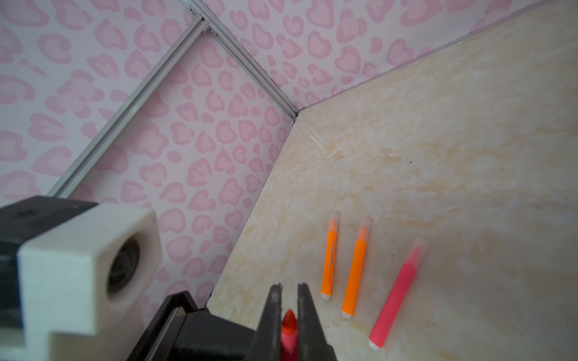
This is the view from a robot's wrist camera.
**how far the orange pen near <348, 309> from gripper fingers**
about 222 mm

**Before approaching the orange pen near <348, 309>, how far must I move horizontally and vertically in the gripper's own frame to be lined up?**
83 mm to the right, then 176 mm down

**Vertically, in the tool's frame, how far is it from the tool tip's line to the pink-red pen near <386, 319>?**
151 mm down

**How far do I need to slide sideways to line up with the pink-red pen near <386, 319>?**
117 mm to the right

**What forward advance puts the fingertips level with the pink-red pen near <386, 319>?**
about 79 mm

